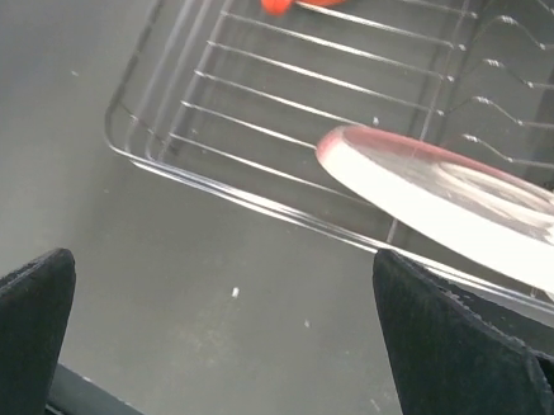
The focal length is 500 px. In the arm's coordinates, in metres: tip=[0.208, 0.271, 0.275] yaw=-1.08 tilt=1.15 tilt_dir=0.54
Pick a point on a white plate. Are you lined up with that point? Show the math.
White plate: pixel (505, 222)
Going straight down, the gripper lands at: (263, 306)
Error right in the picture: about 0.114 m
Error up in the picture: about 0.024 m
Picture right, in the arm's axes = (cos(yaw), sin(yaw)) = (cos(-1.08), sin(-1.08)) = (0.471, -0.882)
Picture up, in the arm's axes = (-sin(yaw), cos(yaw)) = (0.882, 0.471)
Move = error right * picture right + error up * picture up = 0.114 * (0.471, -0.882) + 0.024 * (0.882, 0.471) = (0.075, -0.089) m
New position = tip + move = (0.208, 0.271) + (0.075, -0.089) = (0.283, 0.182) m
Distance to move = sqrt(0.075^2 + (-0.089)^2) = 0.116 m
Lined up (within 0.02 m)? 0.116 >= 0.02, so no
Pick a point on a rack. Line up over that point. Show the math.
Rack: pixel (457, 51)
Going straight down, the gripper lands at: (263, 306)
Error right in the picture: about 0.171 m
Error up in the picture: about 0.214 m
Picture right, in the arm's axes = (cos(yaw), sin(yaw)) = (cos(-1.08), sin(-1.08)) = (0.471, -0.882)
Picture up, in the arm's axes = (-sin(yaw), cos(yaw)) = (0.882, 0.471)
Move = error right * picture right + error up * picture up = 0.171 * (0.471, -0.882) + 0.214 * (0.882, 0.471) = (0.269, -0.050) m
New position = tip + move = (0.208, 0.271) + (0.269, -0.050) = (0.477, 0.221) m
Distance to move = sqrt(0.269^2 + (-0.050)^2) = 0.274 m
Lined up before the move (within 0.02 m)? 0.274 >= 0.02, so no
